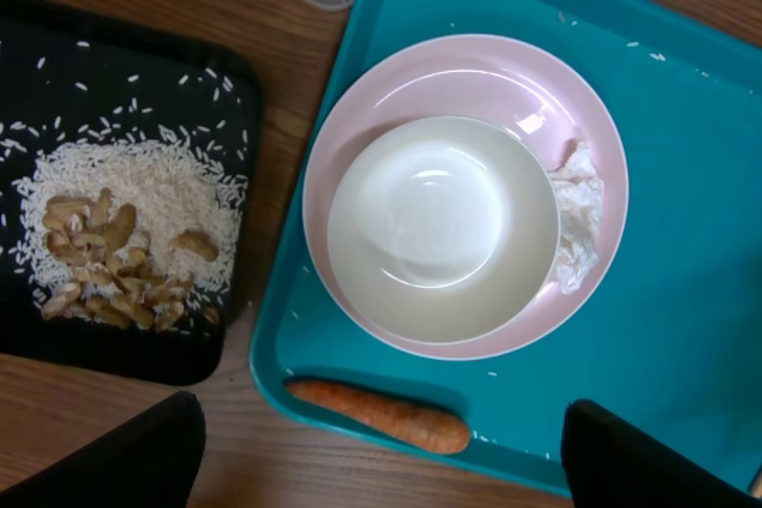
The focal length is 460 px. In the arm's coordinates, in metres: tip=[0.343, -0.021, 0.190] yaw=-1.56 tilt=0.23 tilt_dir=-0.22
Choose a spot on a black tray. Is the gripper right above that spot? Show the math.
Black tray: at (9, 91)
Going straight down, the gripper lands at: (367, 241)
Gap right in the picture ≈ -0.202 m
Gap up in the picture ≈ 0.085 m
Picture right, in the arm's axes = (cos(yaw), sin(yaw)) = (cos(-1.56), sin(-1.56)) = (0.011, -1.000)
Picture up, in the arm's axes = (-sin(yaw), cos(yaw)) = (1.000, 0.011)
Move = gap right · picture right + gap up · picture up = -0.202 · (0.011, -1.000) + 0.085 · (1.000, 0.011) = (0.083, 0.203) m
New position = tip + move = (0.343, -0.021) + (0.083, 0.203) = (0.426, 0.182) m
Length of the move = √(0.083² + 0.203²) = 0.219 m
Lined up (within 0.02 m)? 0.219 ≥ 0.02, so no
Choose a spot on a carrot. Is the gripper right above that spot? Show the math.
Carrot: at (416, 424)
Going straight down, the gripper lands at: (367, 241)
Gap right in the picture ≈ 0.031 m
Gap up in the picture ≈ -0.116 m
Picture right, in the arm's axes = (cos(yaw), sin(yaw)) = (cos(-1.56), sin(-1.56)) = (0.011, -1.000)
Picture up, in the arm's axes = (-sin(yaw), cos(yaw)) = (1.000, 0.011)
Move = gap right · picture right + gap up · picture up = 0.031 · (0.011, -1.000) + (-0.116) · (1.000, 0.011) = (-0.116, -0.032) m
New position = tip + move = (0.343, -0.021) + (-0.116, -0.032) = (0.227, -0.053) m
Length of the move = √((-0.116)² + (-0.032)²) = 0.120 m
Lined up (within 0.02 m)? 0.120 ≥ 0.02, so no
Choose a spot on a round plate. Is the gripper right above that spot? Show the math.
Round plate: at (486, 78)
Going straight down, the gripper lands at: (367, 241)
Gap right in the picture ≈ 0.066 m
Gap up in the picture ≈ 0.093 m
Picture right, in the arm's axes = (cos(yaw), sin(yaw)) = (cos(-1.56), sin(-1.56)) = (0.011, -1.000)
Picture up, in the arm's axes = (-sin(yaw), cos(yaw)) = (1.000, 0.011)
Move = gap right · picture right + gap up · picture up = 0.066 · (0.011, -1.000) + 0.093 · (1.000, 0.011) = (0.094, -0.065) m
New position = tip + move = (0.343, -0.021) + (0.094, -0.065) = (0.437, -0.086) m
Length of the move = √(0.094² + (-0.065)²) = 0.114 m
Lined up (within 0.02 m)? 0.114 ≥ 0.02, so no
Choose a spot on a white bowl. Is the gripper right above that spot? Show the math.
White bowl: at (445, 218)
Going straight down, the gripper lands at: (367, 241)
Gap right in the picture ≈ 0.046 m
Gap up in the picture ≈ 0.014 m
Picture right, in the arm's axes = (cos(yaw), sin(yaw)) = (cos(-1.56), sin(-1.56)) = (0.011, -1.000)
Picture up, in the arm's axes = (-sin(yaw), cos(yaw)) = (1.000, 0.011)
Move = gap right · picture right + gap up · picture up = 0.046 · (0.011, -1.000) + 0.014 · (1.000, 0.011) = (0.015, -0.046) m
New position = tip + move = (0.343, -0.021) + (0.015, -0.046) = (0.358, -0.067) m
Length of the move = √(0.015² + (-0.046)²) = 0.048 m
Lined up (within 0.02 m)? 0.048 ≥ 0.02, so no
